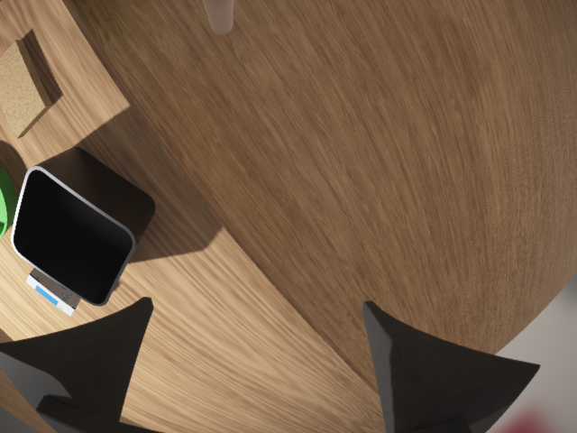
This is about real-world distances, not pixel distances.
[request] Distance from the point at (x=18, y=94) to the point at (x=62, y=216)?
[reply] 163 mm
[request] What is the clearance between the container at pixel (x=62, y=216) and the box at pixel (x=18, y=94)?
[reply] 56 mm
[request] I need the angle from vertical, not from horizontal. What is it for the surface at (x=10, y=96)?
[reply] 90°
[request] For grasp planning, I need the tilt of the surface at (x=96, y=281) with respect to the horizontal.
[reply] 90°
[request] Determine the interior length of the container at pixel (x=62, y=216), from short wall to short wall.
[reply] 128 mm
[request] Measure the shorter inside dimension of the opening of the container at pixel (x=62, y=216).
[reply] 110 mm
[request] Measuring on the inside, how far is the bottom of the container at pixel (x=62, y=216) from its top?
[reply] 78 mm
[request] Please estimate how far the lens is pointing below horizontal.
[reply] 63°
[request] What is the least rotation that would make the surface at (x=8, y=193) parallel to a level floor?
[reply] 79°
